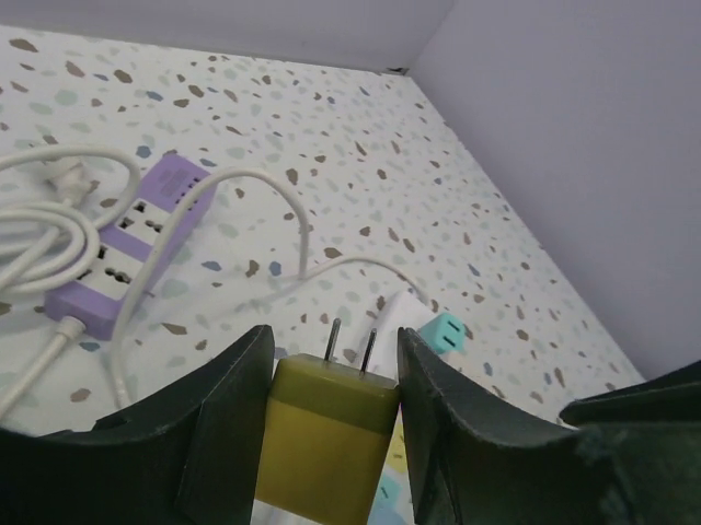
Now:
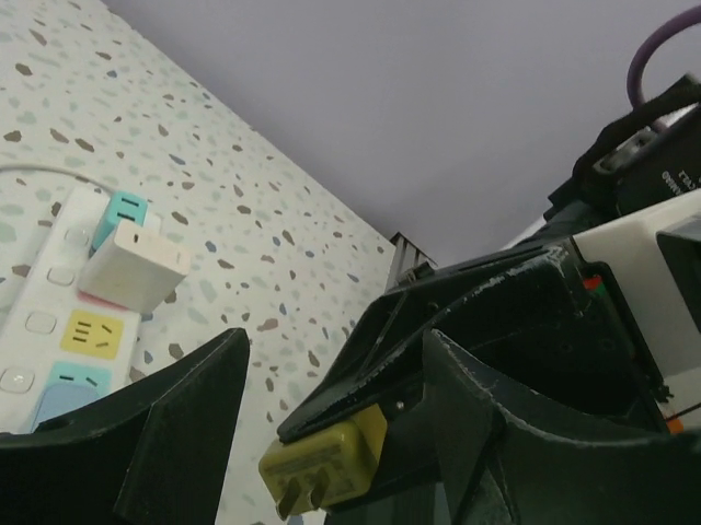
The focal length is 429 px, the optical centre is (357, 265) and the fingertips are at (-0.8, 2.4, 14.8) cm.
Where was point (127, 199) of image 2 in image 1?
[452, 323]
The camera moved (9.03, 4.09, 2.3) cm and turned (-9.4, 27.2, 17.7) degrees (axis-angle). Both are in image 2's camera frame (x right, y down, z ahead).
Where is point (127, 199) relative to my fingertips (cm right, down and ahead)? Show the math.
In image 1: (452, 323)
Lens distortion: small
With the camera's turn undone = (452, 323) rotated by (9.4, -27.2, -17.7) degrees = (249, 252)
Parallax in x = 249 − 127 = 122 px
Pixels from centre = 249 − 357 = -108 px
Depth = (focal length × move right − pixels from centre × move ahead) ÷ parallax = (429 × 9.03 − (-108) × 2.3) ÷ 122 = (3873.87 − (-248.4)) ÷ 122 = 4122.27 ÷ 122 = 33.8 cm
Right of the camera ≈ -18.3 cm
Down from the camera ≈ -5.3 cm
From the fingertips = (right, down, depth) − fingertips = (-18.3, -5.3, 33.8) − (-0.8, 2.4, 14.8) = (-17.5, -7.7, 19.0) cm
Would closing now pinch that exact spot? no
